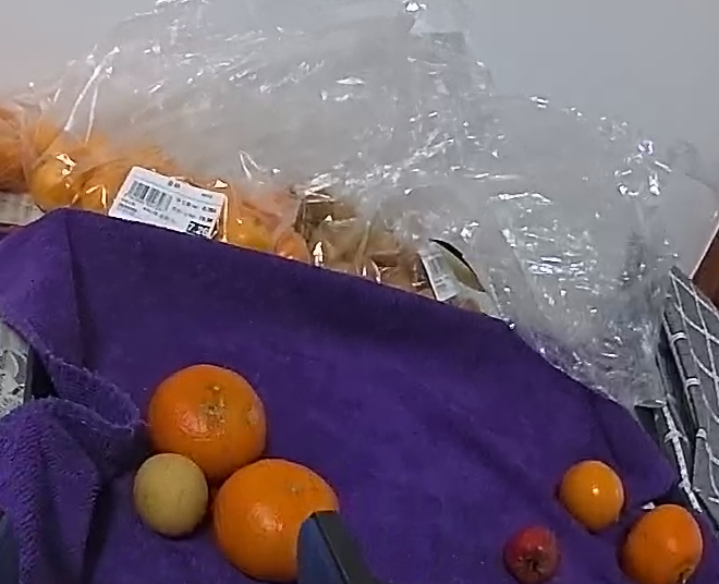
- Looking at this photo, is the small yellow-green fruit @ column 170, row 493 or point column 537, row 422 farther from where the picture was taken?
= point column 537, row 422
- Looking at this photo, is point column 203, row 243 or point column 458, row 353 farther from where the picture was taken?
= point column 458, row 353
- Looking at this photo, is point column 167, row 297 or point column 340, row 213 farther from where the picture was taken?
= point column 340, row 213
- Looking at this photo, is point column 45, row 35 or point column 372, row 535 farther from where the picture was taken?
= point column 45, row 35
